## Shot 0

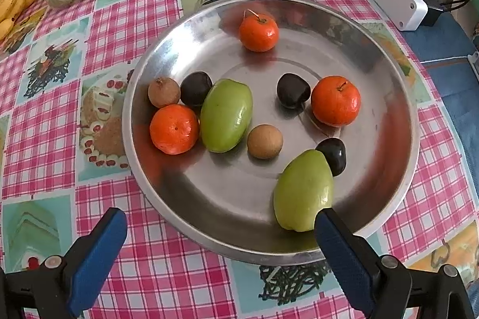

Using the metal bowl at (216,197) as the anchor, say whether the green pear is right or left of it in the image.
right
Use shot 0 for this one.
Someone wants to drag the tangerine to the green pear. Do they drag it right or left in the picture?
right
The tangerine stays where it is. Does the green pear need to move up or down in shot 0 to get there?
up
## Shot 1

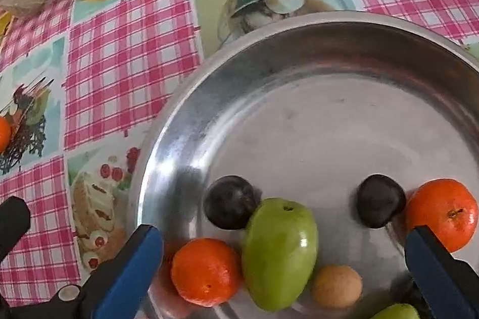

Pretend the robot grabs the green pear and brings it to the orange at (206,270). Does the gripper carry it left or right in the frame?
left
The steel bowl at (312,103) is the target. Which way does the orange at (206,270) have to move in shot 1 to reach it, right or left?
right
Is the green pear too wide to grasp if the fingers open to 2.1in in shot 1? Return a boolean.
false
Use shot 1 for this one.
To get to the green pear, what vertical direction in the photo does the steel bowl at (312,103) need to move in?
down
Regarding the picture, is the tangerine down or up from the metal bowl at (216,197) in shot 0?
up
